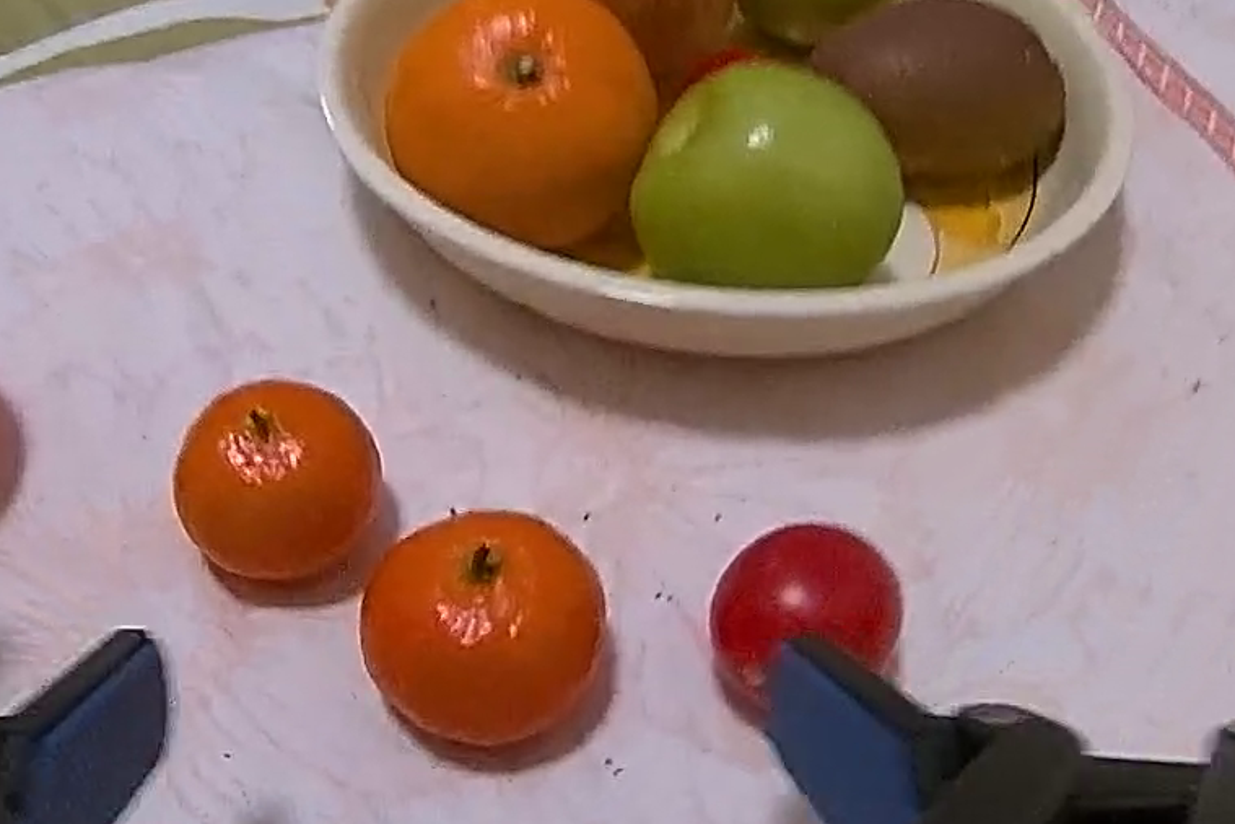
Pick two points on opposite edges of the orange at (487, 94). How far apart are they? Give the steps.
Real size ≈ 5.5 cm
Edges: (398, 61), (643, 152)
Apparent size = sqrt((643 - 398)^2 + (152 - 61)^2) = 261 px
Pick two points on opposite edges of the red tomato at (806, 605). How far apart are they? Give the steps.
Real size ≈ 3.1 cm
Edges: (711, 640), (893, 574)
Apparent size = sqrt((893 - 711)^2 + (640 - 574)^2) = 194 px
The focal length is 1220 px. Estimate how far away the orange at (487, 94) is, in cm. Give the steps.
Depth = focal length * real size / apparent size = 1220 * 5.5 / 261 = 25.7 cm
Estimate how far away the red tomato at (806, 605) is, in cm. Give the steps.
Depth = focal length * real size / apparent size = 1220 * 3.1 / 194 = 19.5 cm
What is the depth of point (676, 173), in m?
0.229
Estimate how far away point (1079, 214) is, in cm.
22.6
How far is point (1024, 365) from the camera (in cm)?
24.4
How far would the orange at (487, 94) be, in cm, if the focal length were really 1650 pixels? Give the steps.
Depth = focal length * real size / apparent size = 1650 * 5.5 / 261 = 34.8 cm
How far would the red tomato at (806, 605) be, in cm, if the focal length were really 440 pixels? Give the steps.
Depth = focal length * real size / apparent size = 440 * 3.1 / 194 = 7.0 cm
